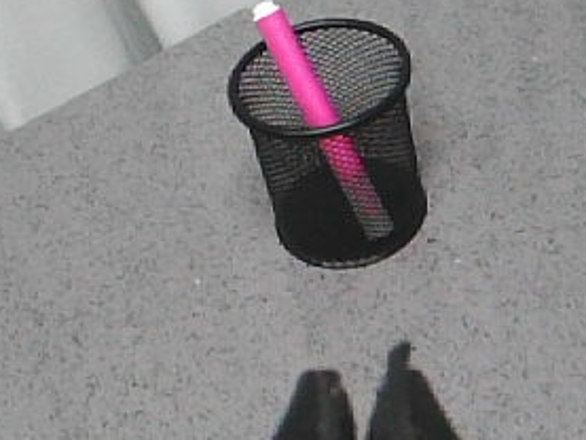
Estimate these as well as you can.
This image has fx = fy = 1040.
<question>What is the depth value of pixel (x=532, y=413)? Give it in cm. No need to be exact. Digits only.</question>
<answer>45</answer>
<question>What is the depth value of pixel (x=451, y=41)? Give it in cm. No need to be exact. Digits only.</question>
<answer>64</answer>
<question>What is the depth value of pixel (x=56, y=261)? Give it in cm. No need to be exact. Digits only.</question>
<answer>57</answer>
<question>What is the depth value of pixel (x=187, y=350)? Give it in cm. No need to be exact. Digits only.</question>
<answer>51</answer>
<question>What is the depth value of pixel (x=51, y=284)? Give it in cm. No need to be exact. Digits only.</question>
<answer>56</answer>
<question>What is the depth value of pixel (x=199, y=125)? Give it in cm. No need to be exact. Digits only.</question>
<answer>63</answer>
